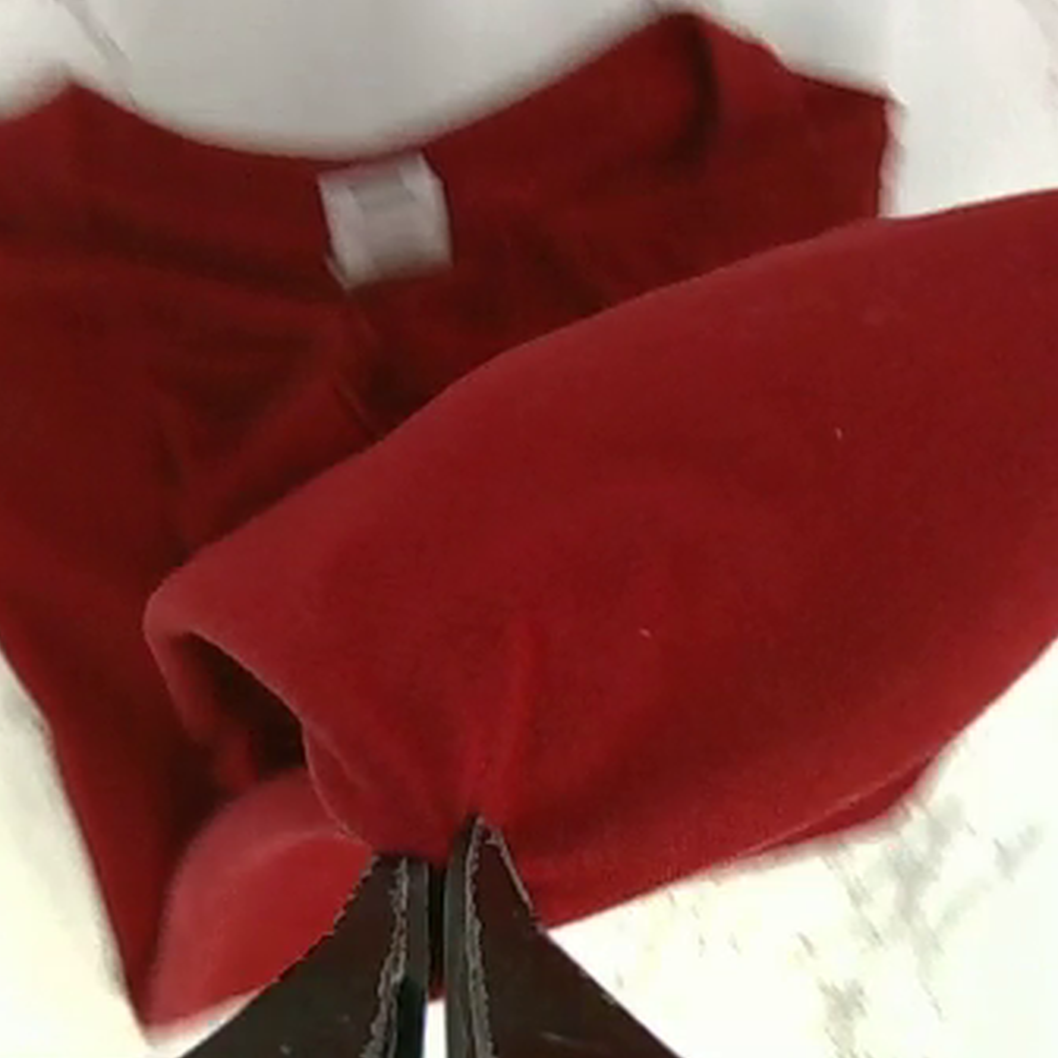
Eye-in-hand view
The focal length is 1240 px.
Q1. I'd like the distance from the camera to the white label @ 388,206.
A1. The camera is 10.7 in from the white label @ 388,206.

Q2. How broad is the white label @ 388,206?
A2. My estimate is 1.1 in.

